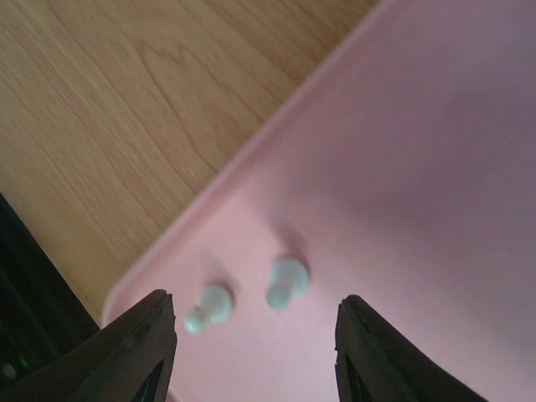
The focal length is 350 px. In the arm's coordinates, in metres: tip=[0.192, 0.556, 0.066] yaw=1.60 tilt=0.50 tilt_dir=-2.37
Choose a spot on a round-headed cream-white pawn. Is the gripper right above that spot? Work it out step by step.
Round-headed cream-white pawn: pixel (214, 308)
Spot straight below the gripper: (296, 268)
Error right in the image ≈ -0.035 m
Error up in the image ≈ -0.020 m
Image right, in the arm's axes = (cos(yaw), sin(yaw)) = (cos(1.60), sin(1.60)) = (-0.029, 1.000)
Image up, in the arm's axes = (-sin(yaw), cos(yaw)) = (-1.000, -0.029)
Move = error right * image right + error up * image up = -0.035 * (-0.029, 1.000) + (-0.020) * (-1.000, -0.029) = (0.021, -0.034) m
New position = tip + move = (0.192, 0.556) + (0.021, -0.034) = (0.213, 0.522) m
Length of the move = sqrt(0.021^2 + (-0.034)^2) = 0.040 m
Lined up (within 0.02 m)? 0.040 >= 0.02, so no
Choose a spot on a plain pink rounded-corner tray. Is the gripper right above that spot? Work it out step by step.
Plain pink rounded-corner tray: pixel (390, 176)
Spot straight below the gripper: (296, 268)
Error right in the image ≈ 0.033 m
Error up in the image ≈ 0.036 m
Image right, in the arm's axes = (cos(yaw), sin(yaw)) = (cos(1.60), sin(1.60)) = (-0.029, 1.000)
Image up, in the arm's axes = (-sin(yaw), cos(yaw)) = (-1.000, -0.029)
Move = error right * image right + error up * image up = 0.033 * (-0.029, 1.000) + 0.036 * (-1.000, -0.029) = (-0.037, 0.032) m
New position = tip + move = (0.192, 0.556) + (-0.037, 0.032) = (0.155, 0.588) m
Length of the move = sqrt((-0.037)^2 + 0.032^2) = 0.049 m
Lined up (within 0.02 m)? 0.049 >= 0.02, so no
